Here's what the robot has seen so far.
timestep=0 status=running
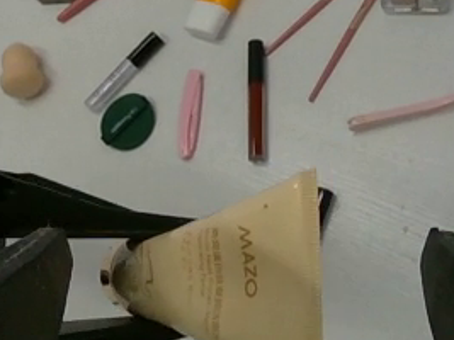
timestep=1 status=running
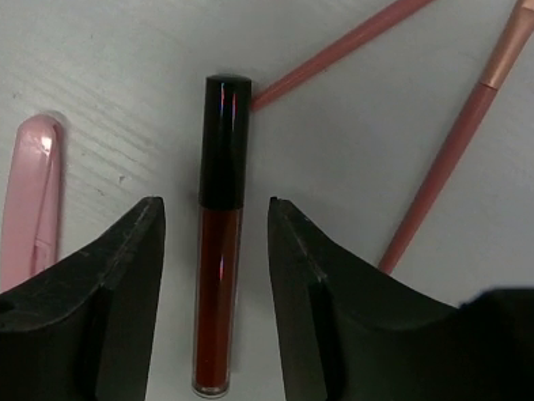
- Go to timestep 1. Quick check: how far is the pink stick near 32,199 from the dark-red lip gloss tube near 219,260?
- About 2.4 inches, straight-line.
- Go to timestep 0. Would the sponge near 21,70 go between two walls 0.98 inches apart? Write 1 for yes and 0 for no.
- 0
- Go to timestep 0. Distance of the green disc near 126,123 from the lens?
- It's 22.8 inches away.
